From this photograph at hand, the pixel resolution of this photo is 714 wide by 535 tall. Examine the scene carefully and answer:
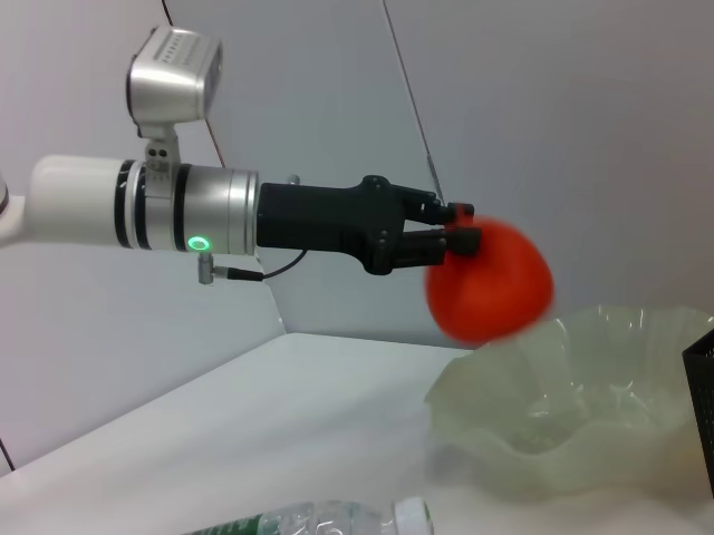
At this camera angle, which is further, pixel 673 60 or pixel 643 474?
pixel 673 60

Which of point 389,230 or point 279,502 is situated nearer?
point 389,230

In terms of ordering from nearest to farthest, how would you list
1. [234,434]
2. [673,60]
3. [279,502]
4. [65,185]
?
1. [65,185]
2. [673,60]
3. [279,502]
4. [234,434]

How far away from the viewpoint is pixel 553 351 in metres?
0.558

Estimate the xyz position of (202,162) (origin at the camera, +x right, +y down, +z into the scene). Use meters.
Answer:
(-0.232, -0.154, 0.969)

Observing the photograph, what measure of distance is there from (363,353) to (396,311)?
67 millimetres

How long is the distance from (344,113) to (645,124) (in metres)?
0.344

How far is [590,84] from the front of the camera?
0.532m

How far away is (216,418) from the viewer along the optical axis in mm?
773

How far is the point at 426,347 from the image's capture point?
777mm

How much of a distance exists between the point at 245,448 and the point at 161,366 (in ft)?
1.036

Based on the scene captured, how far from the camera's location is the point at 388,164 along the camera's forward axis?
2.414 ft

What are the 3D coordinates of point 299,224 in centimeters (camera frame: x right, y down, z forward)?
(-4.0, -2.8, 41.8)

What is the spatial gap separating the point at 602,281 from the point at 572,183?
91 millimetres

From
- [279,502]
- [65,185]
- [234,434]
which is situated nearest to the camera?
[65,185]

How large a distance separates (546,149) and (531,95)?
4.8 cm

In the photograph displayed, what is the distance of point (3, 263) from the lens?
814 millimetres

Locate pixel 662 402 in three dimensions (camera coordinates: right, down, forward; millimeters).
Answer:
(216, 97, 494)

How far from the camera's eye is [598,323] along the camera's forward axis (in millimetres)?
552

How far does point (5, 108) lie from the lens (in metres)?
0.812

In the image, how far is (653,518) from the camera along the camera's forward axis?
15.19 inches

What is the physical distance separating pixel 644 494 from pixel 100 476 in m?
0.542

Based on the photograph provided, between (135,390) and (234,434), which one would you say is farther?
(135,390)
